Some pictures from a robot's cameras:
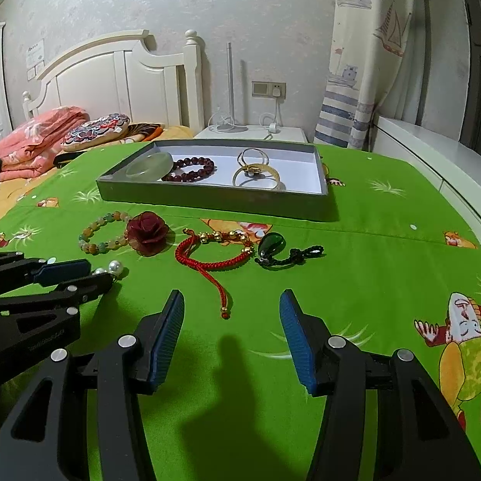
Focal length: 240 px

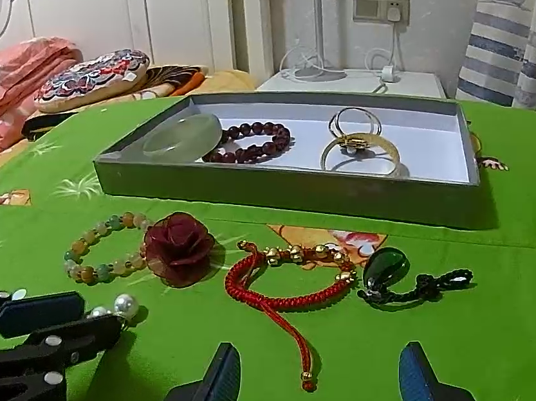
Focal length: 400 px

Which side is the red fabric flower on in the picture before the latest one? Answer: left
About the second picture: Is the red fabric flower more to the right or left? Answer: left
